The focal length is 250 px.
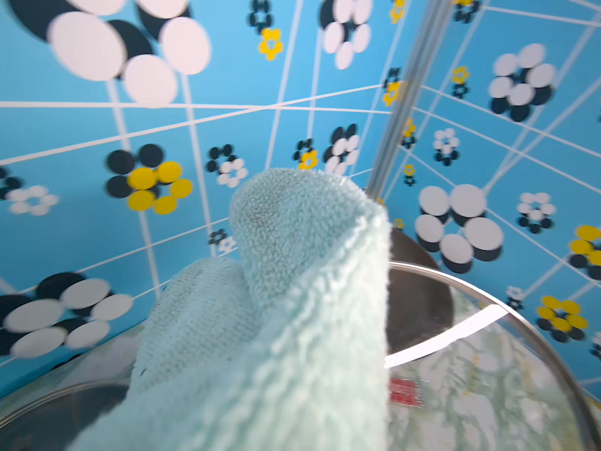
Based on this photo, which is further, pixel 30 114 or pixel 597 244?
pixel 597 244

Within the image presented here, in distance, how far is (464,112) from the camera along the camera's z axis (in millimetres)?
531

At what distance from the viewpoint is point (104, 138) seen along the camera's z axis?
289 mm

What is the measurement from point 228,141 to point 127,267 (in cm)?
25.6

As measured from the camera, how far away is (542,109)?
0.436 m

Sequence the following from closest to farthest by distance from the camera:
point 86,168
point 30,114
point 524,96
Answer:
1. point 30,114
2. point 86,168
3. point 524,96

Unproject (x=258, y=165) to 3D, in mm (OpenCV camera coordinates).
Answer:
(-76, -105, 465)

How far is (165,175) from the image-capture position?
0.362m

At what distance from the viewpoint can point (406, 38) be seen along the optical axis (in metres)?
0.506

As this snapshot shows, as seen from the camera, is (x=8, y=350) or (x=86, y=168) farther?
(x=8, y=350)

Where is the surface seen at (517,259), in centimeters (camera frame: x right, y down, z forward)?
(47.5, 7.0, 55.8)

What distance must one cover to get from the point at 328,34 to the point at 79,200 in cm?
41.8

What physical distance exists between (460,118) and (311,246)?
2.073 feet

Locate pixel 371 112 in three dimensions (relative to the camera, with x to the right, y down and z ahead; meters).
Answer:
(0.167, -0.248, 0.580)

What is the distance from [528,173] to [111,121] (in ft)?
2.266

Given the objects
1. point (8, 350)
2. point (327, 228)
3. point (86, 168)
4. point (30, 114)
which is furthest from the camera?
point (8, 350)

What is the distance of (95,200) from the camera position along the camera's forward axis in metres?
0.325

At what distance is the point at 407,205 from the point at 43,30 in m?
0.750

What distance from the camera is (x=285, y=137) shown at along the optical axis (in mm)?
464

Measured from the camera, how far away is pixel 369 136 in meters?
0.636

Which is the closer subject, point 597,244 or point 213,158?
point 213,158

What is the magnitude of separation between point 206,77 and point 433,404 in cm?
62.1

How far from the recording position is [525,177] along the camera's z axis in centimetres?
49.2
